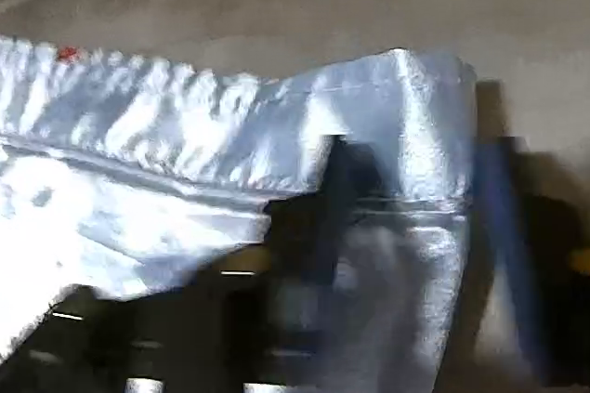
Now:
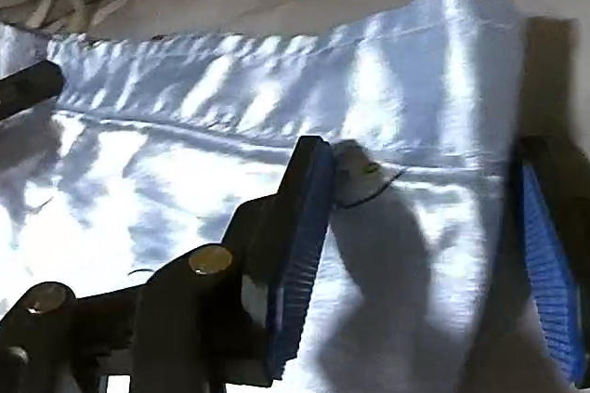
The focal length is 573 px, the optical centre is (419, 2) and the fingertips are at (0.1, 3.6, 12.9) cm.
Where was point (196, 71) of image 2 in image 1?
[118, 103]
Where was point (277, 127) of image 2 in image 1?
[221, 173]
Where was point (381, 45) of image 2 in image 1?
[331, 98]
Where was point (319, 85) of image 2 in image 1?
[267, 134]
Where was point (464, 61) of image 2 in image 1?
[421, 116]
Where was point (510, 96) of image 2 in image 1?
[468, 148]
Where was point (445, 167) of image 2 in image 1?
[410, 210]
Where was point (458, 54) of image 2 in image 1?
[415, 109]
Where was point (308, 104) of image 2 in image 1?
[257, 152]
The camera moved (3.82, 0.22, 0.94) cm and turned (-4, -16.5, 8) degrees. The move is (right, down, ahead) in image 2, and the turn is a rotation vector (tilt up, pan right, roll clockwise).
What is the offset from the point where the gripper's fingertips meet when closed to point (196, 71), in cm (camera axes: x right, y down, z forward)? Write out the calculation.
In image 1: (118, 103)
Lens distortion: too large to triangulate
Depth ≈ 18.4 cm
Right of the camera ≈ -7.6 cm
Down from the camera ≈ 2.3 cm
From the fingertips = (right, down, depth) - fingertips = (-7.6, 2.3, 18.4) - (0.1, 3.6, 12.9) = (-7.7, -1.3, 5.5) cm
Is that point where the fingertips would close? no
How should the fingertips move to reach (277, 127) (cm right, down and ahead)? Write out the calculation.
In image 1: (221, 173)
Lens distortion: noticeable, but triangulation still works here
With the camera's turn undone = (221, 173) rotated by (4, 16.5, -8) degrees = (416, 136)
Parallax in x = 416 - 277 = 139 px
Pixels from centre = 416 - 419 = -3 px
Depth = (focal length · move right - pixels from centre · move ahead) / parallax = (573 · 3.82 - (-3) · 0.94) / 139 = (2188.86 - (-2.82)) / 139 = 2191.68 / 139 = 15.8 cm
Right of the camera ≈ -4.1 cm
Down from the camera ≈ 3.6 cm
From the fingertips = (right, down, depth) - fingertips = (-4.1, 3.6, 15.8) - (0.1, 3.6, 12.9) = (-4.2, 0.0, 2.9) cm
Is that point where the fingertips would close? no
